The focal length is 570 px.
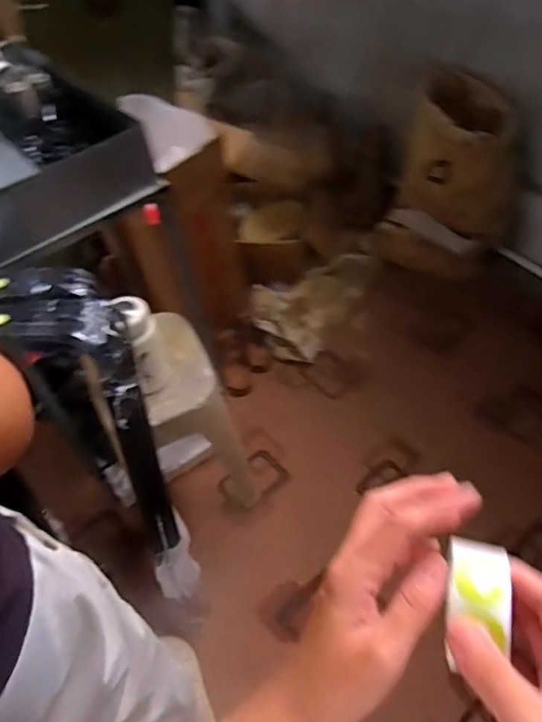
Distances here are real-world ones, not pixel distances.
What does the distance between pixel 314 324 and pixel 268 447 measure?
45.4cm

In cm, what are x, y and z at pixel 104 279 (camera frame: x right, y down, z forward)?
(-49.4, -24.2, 170.8)

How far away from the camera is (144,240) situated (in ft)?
5.274

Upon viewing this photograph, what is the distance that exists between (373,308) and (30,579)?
155.7cm

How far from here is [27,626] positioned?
1.697ft

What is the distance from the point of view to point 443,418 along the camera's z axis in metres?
1.661

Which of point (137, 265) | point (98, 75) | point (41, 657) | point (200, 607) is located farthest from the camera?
point (137, 265)

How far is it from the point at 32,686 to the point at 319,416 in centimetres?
122.9

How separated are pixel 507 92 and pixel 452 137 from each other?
193 mm

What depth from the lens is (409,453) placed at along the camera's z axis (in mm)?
1627

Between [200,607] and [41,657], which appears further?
[200,607]

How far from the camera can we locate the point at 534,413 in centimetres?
160.9

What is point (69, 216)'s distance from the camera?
41.60 inches

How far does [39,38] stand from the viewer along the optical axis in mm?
1380

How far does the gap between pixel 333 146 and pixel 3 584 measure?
2.070 metres

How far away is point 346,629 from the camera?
263 mm

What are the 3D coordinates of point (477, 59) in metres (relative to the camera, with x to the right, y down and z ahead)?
(0.625, -0.910, 1.683)

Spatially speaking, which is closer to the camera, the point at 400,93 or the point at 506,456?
the point at 506,456

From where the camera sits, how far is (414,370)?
1764 millimetres

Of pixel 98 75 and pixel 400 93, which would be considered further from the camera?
pixel 400 93

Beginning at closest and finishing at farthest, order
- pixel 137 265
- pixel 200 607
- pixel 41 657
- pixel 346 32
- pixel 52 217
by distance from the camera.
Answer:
pixel 41 657 < pixel 52 217 < pixel 200 607 < pixel 137 265 < pixel 346 32

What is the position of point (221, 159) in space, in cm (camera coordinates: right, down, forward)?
(-13.4, -55.3, 155.9)

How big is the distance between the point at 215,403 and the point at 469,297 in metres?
0.962
